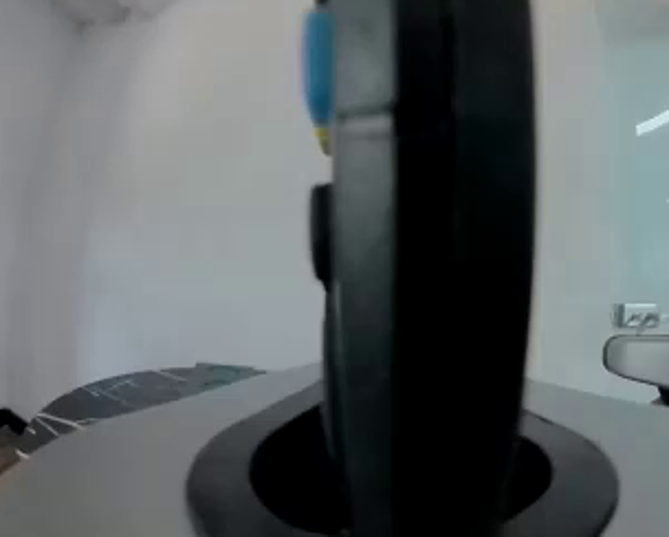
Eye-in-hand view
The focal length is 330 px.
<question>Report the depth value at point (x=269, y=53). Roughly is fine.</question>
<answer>The distance between the lens and point (x=269, y=53) is 42 inches.</answer>
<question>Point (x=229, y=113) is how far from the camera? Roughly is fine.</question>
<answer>The distance between the lens and point (x=229, y=113) is 43 inches.</answer>
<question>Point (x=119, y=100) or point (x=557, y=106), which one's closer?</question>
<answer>Of the two, point (x=557, y=106) and point (x=119, y=100), the one nearest the camera is point (x=557, y=106).</answer>
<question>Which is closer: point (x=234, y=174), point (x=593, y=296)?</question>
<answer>Comparing how far point (x=234, y=174) and point (x=593, y=296) are from the camera, the nearer is point (x=593, y=296).</answer>
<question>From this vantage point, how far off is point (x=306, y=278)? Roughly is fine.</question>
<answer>The depth of point (x=306, y=278) is 41 inches.</answer>
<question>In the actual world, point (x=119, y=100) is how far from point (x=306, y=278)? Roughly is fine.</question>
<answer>Measured point to point, point (x=119, y=100) and point (x=306, y=278) are 42 inches apart.</answer>
